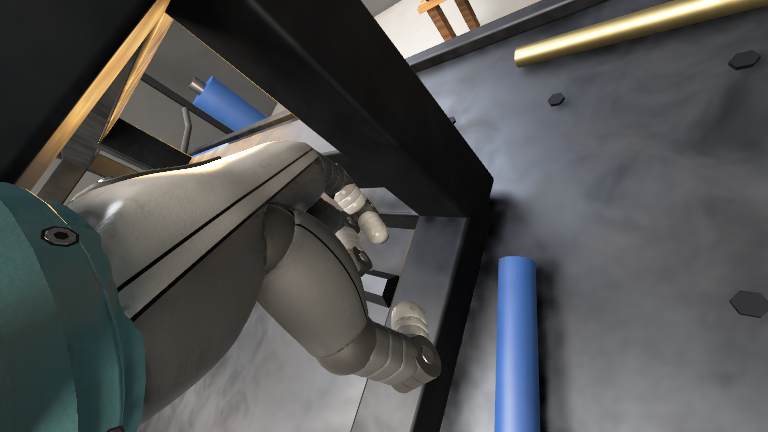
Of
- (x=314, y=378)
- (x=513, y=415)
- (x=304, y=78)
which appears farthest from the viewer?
(x=314, y=378)

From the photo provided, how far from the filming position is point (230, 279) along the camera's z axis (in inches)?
2.52

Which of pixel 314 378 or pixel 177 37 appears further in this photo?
pixel 177 37

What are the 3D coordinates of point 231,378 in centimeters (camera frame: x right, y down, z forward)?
(-23.9, 25.5, 47.7)

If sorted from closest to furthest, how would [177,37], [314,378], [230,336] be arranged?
[230,336] → [314,378] → [177,37]

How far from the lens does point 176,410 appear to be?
1.771 feet

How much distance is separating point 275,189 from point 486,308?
0.795 feet

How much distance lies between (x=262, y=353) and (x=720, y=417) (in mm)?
477

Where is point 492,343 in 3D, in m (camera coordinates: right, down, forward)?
(0.093, 0.109, 0.260)

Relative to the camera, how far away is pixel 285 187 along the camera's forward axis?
9.6 cm

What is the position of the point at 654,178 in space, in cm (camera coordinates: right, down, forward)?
(21.2, -2.9, 23.9)

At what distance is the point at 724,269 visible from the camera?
19.3 cm

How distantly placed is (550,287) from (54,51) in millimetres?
306

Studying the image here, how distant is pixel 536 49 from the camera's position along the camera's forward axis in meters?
0.35

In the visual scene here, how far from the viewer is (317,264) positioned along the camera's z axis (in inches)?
3.34

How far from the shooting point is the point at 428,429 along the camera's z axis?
0.24m

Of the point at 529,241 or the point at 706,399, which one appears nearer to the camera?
the point at 706,399

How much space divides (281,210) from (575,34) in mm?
377

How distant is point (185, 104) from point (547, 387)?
11.714 ft

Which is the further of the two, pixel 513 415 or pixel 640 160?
pixel 640 160

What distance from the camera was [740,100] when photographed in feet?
0.74

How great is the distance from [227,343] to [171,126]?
3945mm

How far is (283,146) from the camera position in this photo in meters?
0.11
